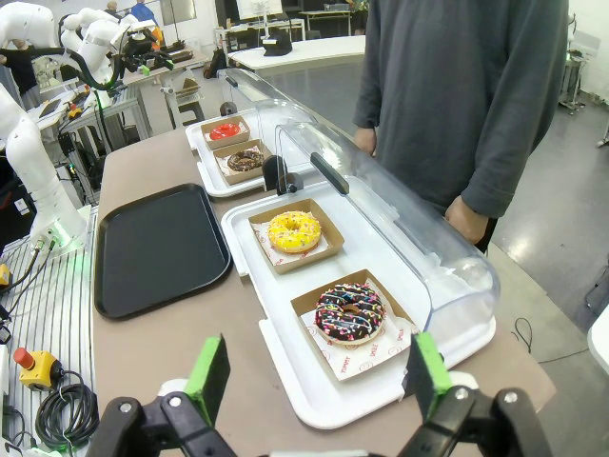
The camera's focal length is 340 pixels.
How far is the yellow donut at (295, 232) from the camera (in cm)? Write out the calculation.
Physical size ~ 8.9 cm
Edge pixels: (268, 232), (320, 232)
Size in pixels = 320 - 268 = 52 px
Distance = focal length * physical size / size in pixels = 340 * 8.9 / 52 = 58.2 cm
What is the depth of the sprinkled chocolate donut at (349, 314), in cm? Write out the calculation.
Physical size ~ 9.3 cm
Edge pixels: (316, 314), (384, 314)
Size in pixels = 384 - 316 = 68 px
Distance = focal length * physical size / size in pixels = 340 * 9.3 / 68 = 46.5 cm
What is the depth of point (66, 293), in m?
0.735
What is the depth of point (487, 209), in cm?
52.5
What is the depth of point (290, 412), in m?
0.388
